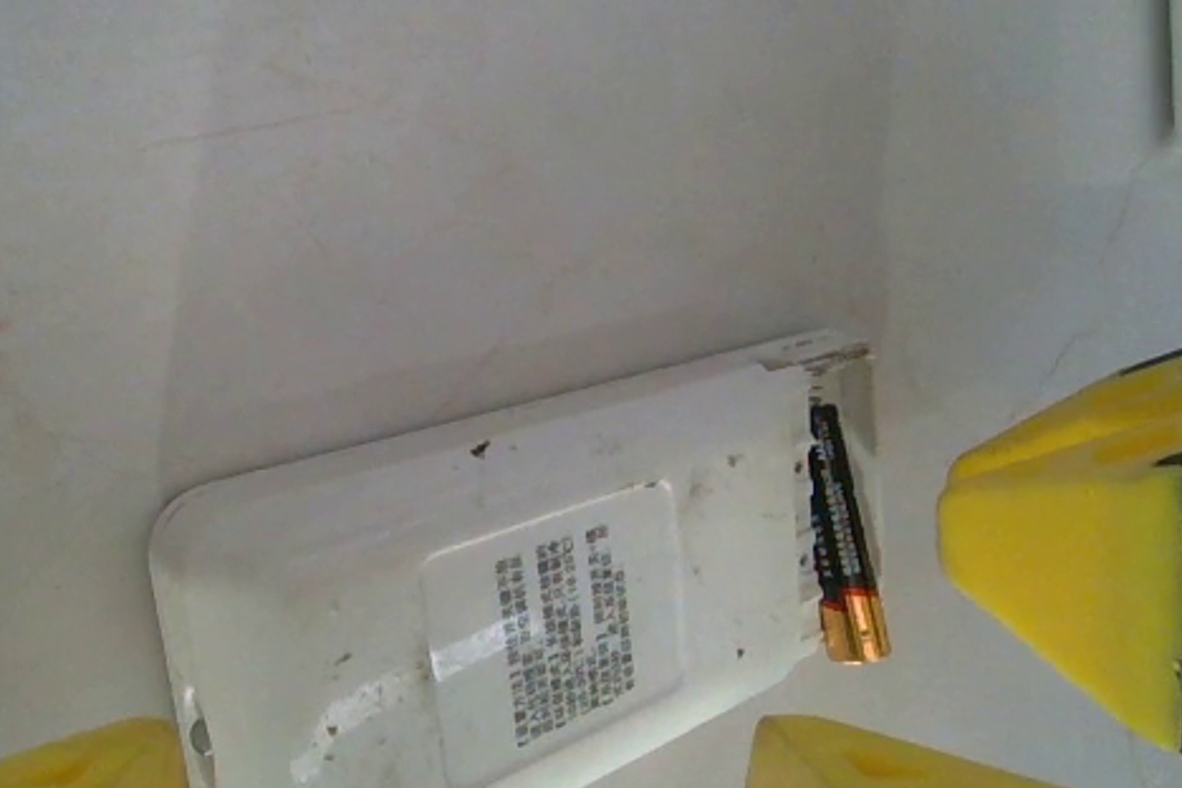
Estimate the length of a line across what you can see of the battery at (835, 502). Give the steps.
True size ≈ 4.3 cm
Edges: (820, 401), (860, 664)
Size in pixels = √((860 - 820)² + (664 - 401)²) = 266 px
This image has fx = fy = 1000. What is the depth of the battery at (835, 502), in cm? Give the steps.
Distance from the camera = focal length × true size / size in pixels = 1000 × 4.3 / 266 = 16.2 cm
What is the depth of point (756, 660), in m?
0.149
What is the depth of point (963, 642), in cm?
21.4
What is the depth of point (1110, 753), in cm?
25.8
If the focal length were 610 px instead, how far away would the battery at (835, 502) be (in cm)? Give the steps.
Distance from the camera = focal length × true size / size in pixels = 610 × 4.3 / 266 = 9.9 cm
